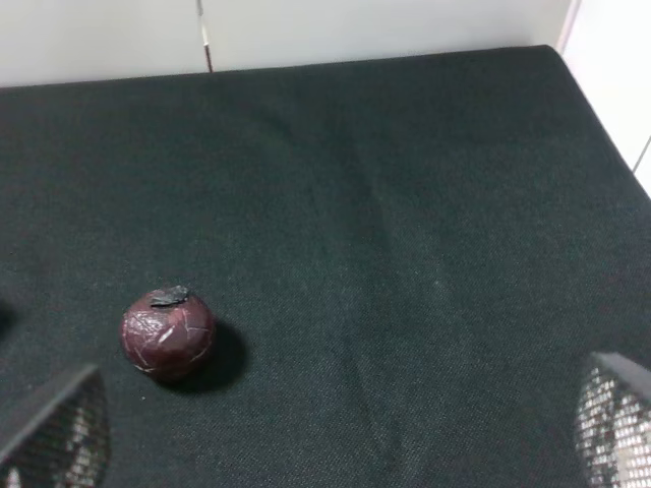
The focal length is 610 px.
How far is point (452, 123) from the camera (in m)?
0.587
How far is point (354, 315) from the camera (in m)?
0.441
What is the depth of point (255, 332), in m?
0.432
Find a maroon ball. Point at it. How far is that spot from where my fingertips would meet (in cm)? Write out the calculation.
Where the fingertips would meet: pixel (347, 405), depth ≈ 12.0 cm
Maroon ball: pixel (168, 325), depth ≈ 37.9 cm
Ahead = object depth - fingertip depth = 37.9 - 12.0 = 25.9 cm
Right of the fingertips ≈ -10.0 cm
Down from the fingertips ≈ 1.7 cm
Distance = sqrt(ahead^2 + right^2 + down^2) = sqrt(25.9^2 + (-10.0)^2 + 1.7^2) = 27.8 cm
